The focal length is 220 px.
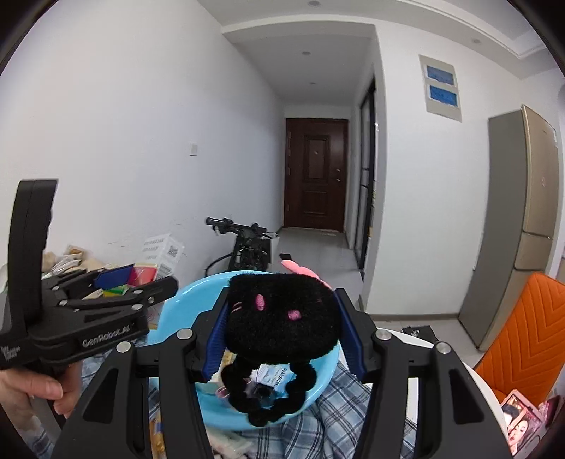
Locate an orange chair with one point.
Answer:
[523, 328]

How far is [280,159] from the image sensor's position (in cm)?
367.4

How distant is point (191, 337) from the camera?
7.0 centimetres

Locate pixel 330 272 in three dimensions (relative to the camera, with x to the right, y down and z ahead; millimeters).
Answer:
(580, 423, 2498)

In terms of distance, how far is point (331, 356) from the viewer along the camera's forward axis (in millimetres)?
265

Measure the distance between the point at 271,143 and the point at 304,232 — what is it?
1810mm

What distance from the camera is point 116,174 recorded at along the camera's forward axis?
722mm

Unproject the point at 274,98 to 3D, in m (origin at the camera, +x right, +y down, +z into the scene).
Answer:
(-0.106, -2.198, 2.952)

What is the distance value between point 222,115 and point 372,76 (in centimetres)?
149.4

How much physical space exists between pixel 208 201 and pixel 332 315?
1.622 metres

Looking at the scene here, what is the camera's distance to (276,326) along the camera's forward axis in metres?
0.090

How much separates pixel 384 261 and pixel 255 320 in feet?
5.147

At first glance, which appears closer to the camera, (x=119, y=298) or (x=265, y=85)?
(x=119, y=298)

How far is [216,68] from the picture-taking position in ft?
4.217

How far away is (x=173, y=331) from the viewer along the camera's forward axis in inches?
12.94

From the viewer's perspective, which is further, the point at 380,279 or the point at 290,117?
the point at 290,117

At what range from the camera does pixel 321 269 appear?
8.483 feet

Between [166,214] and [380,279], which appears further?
[380,279]

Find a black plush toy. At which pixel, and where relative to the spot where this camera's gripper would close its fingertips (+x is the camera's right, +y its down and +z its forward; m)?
[283,314], offset (0.000, -0.001, -0.036)
